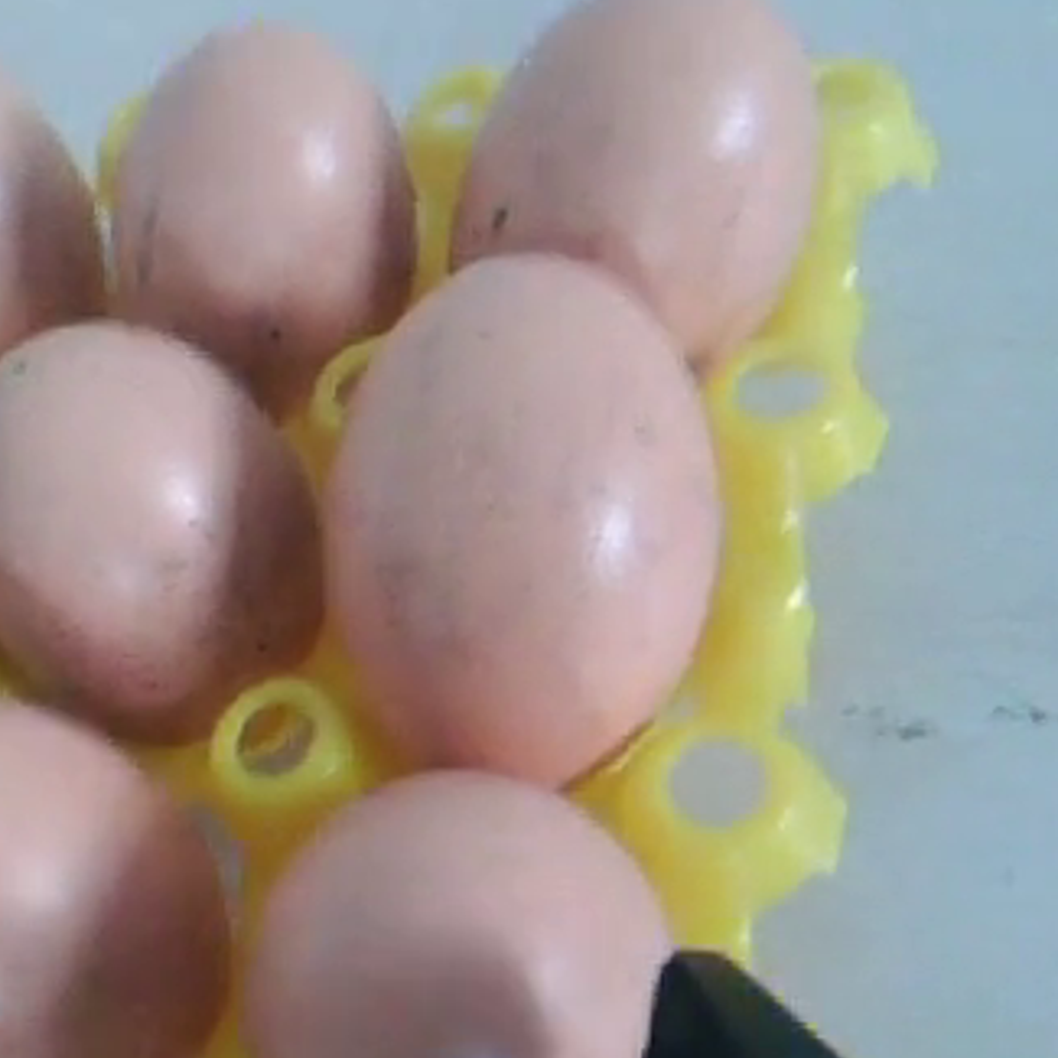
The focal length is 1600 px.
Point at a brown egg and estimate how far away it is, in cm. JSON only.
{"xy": [522, 522], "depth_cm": 15.5}
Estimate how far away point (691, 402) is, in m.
0.167
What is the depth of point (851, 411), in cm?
18.1
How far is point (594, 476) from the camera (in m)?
0.157
